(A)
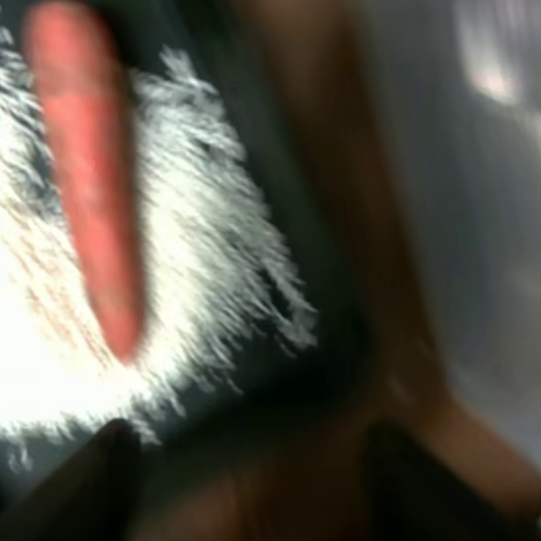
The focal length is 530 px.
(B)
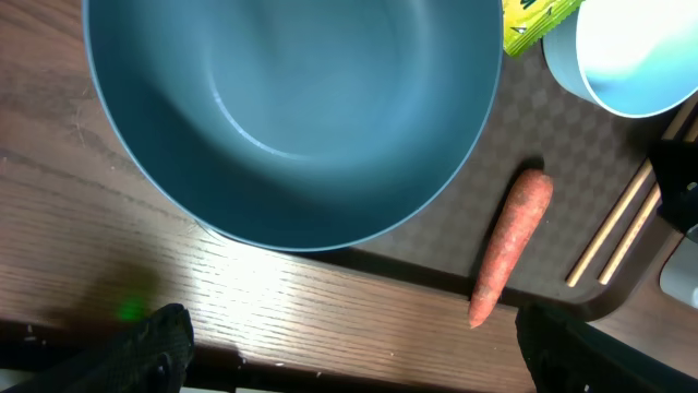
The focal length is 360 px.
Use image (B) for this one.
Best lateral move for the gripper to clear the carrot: left.
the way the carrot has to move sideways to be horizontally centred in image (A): right.
